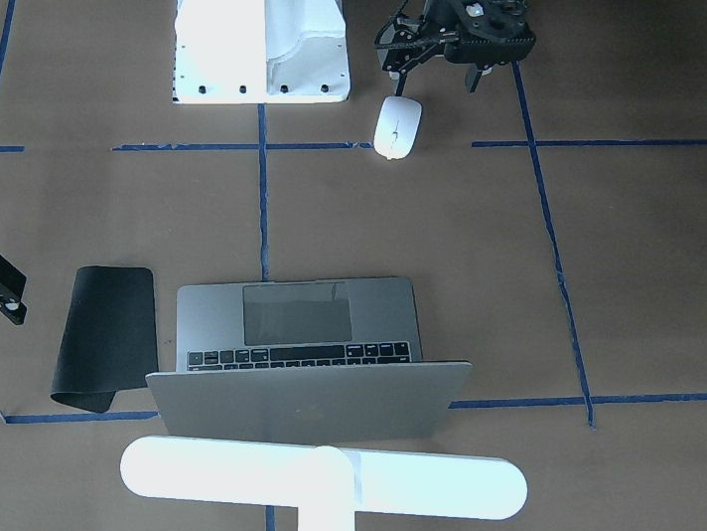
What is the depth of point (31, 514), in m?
0.777
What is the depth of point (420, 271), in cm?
92.5
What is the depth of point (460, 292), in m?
0.916
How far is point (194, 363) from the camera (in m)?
0.846
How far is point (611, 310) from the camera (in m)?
0.917
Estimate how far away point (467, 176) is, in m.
0.989
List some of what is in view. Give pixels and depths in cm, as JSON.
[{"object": "white computer mouse", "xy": [399, 118], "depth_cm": 100.1}]
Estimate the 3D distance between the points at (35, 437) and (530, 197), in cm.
73.3
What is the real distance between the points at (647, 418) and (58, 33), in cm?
101.6
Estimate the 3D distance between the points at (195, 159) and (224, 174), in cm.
5.0
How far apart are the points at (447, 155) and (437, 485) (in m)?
0.663
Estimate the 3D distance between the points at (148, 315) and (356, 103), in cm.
45.2
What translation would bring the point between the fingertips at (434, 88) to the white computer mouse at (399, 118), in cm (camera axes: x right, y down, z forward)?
-2.0, -1.7, 17.6
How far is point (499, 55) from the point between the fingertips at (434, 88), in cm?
17.5
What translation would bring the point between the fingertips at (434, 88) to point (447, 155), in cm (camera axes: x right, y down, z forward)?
5.1, 3.5, 18.4
